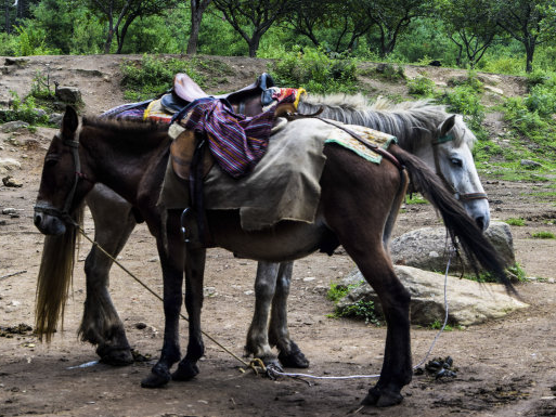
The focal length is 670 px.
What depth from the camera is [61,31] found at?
36.7m

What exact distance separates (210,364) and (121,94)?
16307 mm

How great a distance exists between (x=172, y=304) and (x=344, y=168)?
1.64m

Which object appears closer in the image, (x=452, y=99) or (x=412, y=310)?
(x=412, y=310)

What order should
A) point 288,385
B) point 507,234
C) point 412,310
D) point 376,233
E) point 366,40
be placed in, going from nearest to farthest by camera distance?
point 376,233 < point 288,385 < point 412,310 < point 507,234 < point 366,40

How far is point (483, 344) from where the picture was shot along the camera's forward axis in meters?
5.75

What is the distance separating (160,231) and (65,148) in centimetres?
97

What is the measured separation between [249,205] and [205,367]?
1.69m

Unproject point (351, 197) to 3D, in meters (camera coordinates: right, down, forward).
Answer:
(0.45, -0.07, 4.10)

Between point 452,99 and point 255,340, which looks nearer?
point 255,340

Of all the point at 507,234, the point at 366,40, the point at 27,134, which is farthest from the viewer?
the point at 366,40

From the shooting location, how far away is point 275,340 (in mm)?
5399

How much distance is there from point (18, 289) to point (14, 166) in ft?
24.7

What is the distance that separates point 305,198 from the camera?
4.07m

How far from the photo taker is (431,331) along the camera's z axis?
6.19 m

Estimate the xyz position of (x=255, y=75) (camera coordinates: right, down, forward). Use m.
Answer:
(-0.78, -4.55, 22.82)

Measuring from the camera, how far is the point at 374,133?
4479 millimetres

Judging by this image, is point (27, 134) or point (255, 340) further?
point (27, 134)

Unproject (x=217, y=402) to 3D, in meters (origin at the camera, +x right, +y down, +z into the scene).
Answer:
(-0.40, 1.27, 4.39)

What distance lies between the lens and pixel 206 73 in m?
22.4

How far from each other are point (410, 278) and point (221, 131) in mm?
2876

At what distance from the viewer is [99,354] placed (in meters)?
5.38

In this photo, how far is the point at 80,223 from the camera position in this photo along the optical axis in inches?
220
